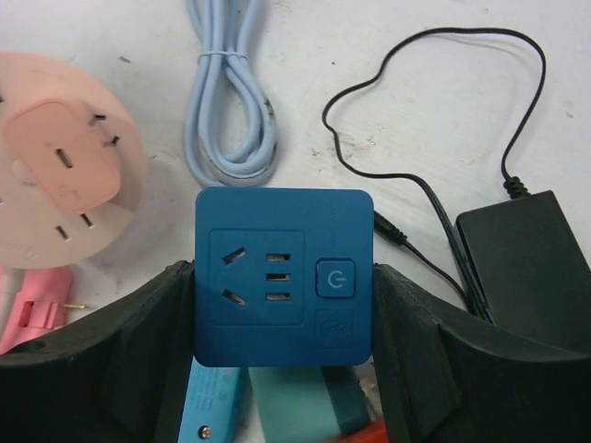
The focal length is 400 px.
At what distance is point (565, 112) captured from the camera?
0.740 ft

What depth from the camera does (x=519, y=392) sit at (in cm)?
5.1

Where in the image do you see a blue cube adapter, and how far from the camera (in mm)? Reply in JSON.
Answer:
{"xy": [271, 232], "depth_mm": 129}

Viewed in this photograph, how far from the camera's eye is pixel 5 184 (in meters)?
0.176

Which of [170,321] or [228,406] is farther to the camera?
[228,406]

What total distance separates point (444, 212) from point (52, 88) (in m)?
0.198

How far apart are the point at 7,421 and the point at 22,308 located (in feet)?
0.673

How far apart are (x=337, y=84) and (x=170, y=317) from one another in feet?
0.661

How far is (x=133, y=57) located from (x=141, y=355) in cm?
28.5

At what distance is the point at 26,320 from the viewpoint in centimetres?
22.1

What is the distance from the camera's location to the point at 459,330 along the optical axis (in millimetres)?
82

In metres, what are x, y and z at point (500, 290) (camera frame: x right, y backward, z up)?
(0.085, -0.167, -0.029)

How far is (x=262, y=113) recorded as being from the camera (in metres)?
0.236

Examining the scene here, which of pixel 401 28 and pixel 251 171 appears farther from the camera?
pixel 401 28

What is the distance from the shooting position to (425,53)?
0.259m

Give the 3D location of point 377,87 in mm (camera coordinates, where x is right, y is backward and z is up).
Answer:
(52, -255, 86)

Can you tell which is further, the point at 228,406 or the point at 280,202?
the point at 228,406

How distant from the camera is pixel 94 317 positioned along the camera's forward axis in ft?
0.298
